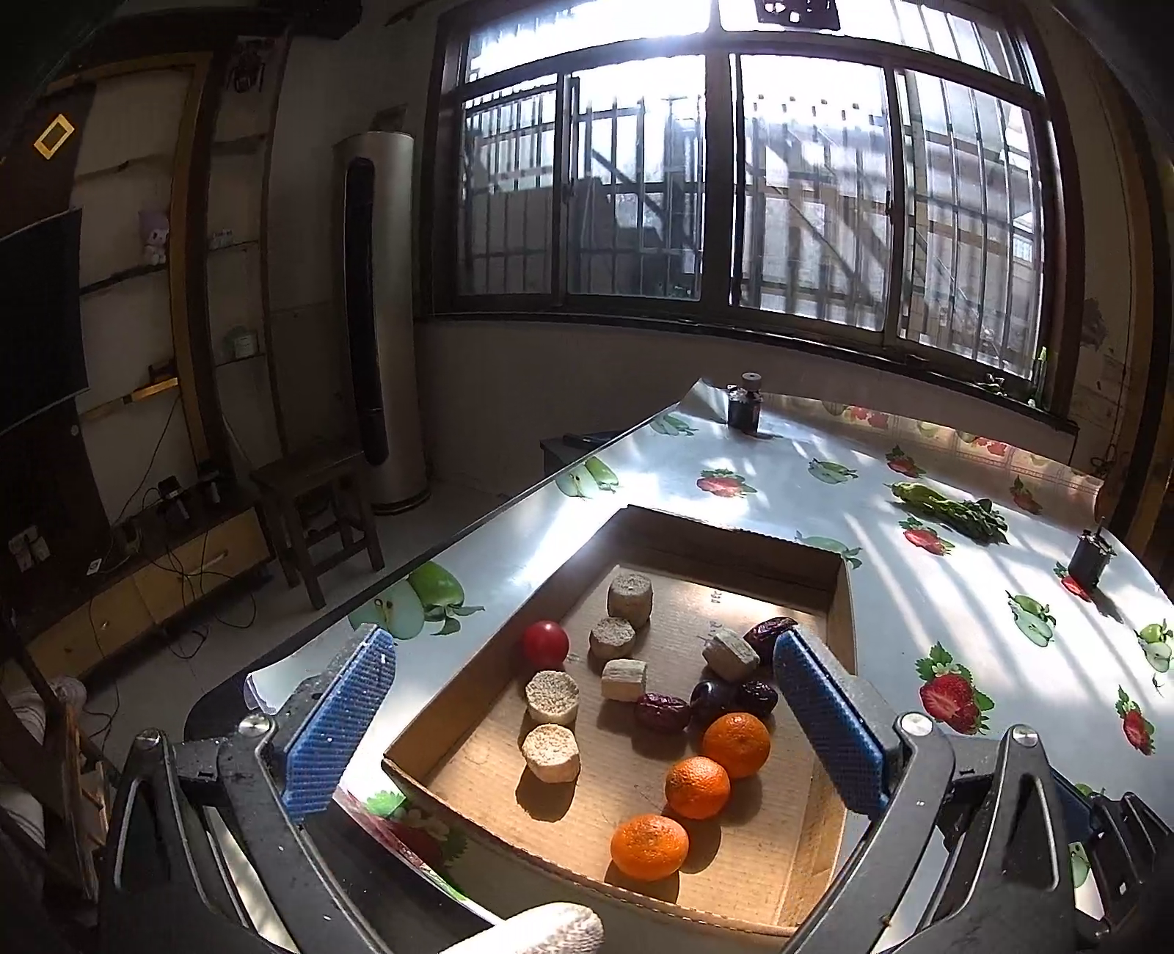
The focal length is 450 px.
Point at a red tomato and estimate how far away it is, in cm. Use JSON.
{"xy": [544, 641], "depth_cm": 26.5}
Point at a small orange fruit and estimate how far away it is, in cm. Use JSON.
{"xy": [735, 740], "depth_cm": 19.2}
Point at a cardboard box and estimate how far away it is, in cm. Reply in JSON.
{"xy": [760, 862], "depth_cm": 15.1}
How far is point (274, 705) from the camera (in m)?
0.20
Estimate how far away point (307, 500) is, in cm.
171.4
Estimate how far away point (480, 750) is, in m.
0.21
